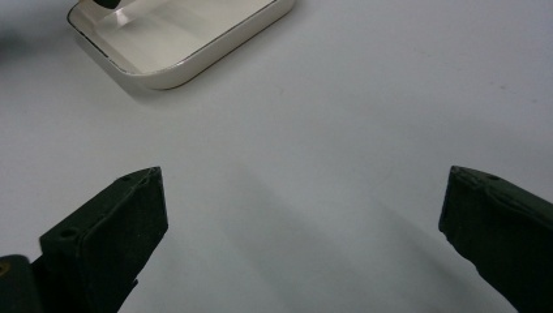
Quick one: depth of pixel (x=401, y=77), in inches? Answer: 6.4 in.
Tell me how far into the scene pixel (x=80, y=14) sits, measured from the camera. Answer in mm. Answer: 234 mm.
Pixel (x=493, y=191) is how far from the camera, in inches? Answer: 2.7 in.
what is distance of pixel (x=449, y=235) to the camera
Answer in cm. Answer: 8.4 cm.
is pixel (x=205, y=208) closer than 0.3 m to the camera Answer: Yes.
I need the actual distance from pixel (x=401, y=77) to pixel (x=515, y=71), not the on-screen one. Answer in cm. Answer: 6.0 cm.
